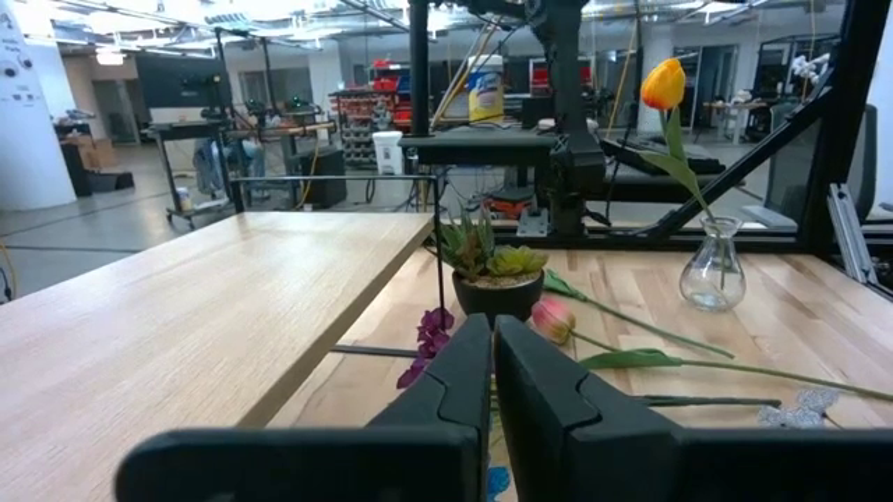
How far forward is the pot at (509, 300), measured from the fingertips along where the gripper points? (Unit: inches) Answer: 13.7in
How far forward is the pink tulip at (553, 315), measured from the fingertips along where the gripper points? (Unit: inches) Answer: 12.6in
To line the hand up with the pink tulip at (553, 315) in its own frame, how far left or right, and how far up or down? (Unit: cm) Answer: 9.4cm right and 16.2cm down
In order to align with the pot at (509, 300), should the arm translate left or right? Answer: right
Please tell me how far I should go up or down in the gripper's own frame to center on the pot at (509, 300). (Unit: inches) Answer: 6.2in down
